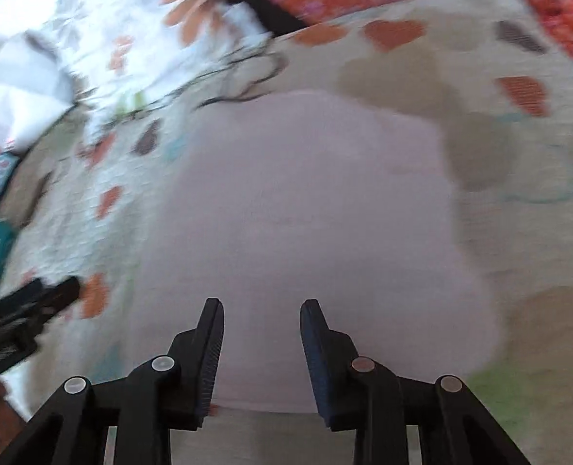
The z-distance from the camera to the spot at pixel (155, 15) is 0.346 metres.
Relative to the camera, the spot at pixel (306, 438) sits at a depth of 0.141 metres.
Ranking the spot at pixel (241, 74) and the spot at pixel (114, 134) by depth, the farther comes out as the spot at pixel (114, 134).
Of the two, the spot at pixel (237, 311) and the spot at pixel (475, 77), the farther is the spot at pixel (475, 77).
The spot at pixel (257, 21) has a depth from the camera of 0.415 metres.
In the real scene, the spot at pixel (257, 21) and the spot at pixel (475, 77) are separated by 0.369 metres, point to point.
